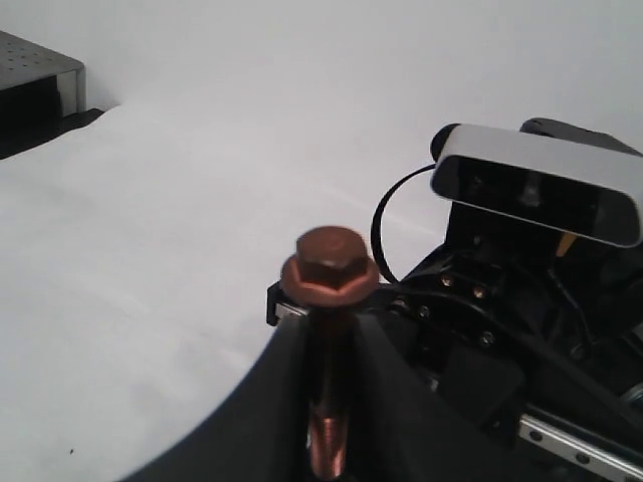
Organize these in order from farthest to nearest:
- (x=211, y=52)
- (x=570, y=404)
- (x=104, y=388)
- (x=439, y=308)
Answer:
(x=211, y=52), (x=104, y=388), (x=439, y=308), (x=570, y=404)

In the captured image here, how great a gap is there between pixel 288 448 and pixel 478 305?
0.126 metres

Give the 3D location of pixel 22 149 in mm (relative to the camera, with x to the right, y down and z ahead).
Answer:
(-394, -93, 659)

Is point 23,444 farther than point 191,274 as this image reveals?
No

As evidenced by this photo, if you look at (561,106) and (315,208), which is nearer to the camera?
(561,106)

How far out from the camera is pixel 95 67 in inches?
30.78

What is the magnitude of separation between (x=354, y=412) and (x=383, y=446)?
0.035 metres

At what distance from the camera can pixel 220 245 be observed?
0.592 meters

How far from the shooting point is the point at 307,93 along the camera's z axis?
0.706 meters

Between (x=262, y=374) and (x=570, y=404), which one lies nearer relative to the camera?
(x=262, y=374)

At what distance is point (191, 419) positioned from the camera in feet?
1.324

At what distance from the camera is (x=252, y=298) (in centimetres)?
53.3

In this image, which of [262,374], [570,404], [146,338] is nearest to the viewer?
[262,374]

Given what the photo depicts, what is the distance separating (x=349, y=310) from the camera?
0.322 feet

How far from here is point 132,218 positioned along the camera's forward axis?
0.588 metres

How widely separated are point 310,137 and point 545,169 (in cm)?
58.9

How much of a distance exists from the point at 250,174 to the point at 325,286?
66.4cm

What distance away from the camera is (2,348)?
0.410 meters

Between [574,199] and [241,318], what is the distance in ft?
1.290

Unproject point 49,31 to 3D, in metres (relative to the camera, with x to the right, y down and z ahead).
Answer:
(-0.419, -0.290, 0.771)

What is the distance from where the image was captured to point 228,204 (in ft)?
2.187

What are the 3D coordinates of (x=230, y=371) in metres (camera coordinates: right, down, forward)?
(-0.083, 0.137, 0.451)

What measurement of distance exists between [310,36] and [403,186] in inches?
9.72
